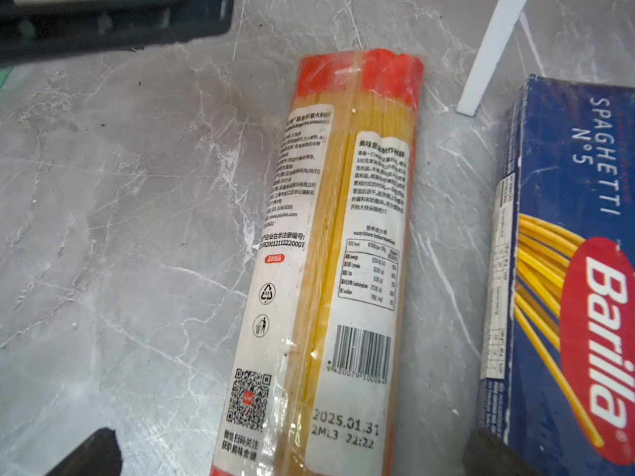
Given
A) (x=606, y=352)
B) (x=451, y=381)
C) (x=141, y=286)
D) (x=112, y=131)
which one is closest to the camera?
(x=606, y=352)

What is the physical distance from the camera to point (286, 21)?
0.289 metres

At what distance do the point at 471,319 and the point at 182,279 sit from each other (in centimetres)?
17.1

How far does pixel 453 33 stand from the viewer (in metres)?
0.266

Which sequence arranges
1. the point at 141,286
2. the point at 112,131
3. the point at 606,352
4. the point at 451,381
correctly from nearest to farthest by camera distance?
the point at 606,352, the point at 451,381, the point at 141,286, the point at 112,131

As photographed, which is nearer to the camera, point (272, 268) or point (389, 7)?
point (272, 268)

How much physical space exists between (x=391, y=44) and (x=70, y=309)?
0.945ft

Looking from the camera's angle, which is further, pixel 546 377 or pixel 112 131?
pixel 112 131

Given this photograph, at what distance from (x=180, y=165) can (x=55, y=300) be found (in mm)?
119

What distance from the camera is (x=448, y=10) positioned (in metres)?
0.275

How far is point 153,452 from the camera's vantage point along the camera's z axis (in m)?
0.175

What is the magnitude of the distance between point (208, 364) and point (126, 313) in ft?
0.211

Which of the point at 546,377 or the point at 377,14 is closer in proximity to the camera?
the point at 546,377

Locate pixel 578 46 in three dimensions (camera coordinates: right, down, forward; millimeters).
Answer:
(177, -122, 249)

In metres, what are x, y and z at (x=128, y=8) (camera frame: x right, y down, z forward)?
(-0.042, -0.048, 0.075)

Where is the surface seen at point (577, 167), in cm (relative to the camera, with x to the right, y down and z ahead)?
(12.5, -3.2, 17.4)

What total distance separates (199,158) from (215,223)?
0.053 m

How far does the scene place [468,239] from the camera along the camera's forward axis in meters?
0.205

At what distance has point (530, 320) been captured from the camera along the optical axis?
15.1cm

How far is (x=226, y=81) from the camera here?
271mm

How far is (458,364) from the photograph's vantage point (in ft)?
0.591

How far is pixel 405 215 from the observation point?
0.189 metres

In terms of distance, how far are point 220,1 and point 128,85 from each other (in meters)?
0.244
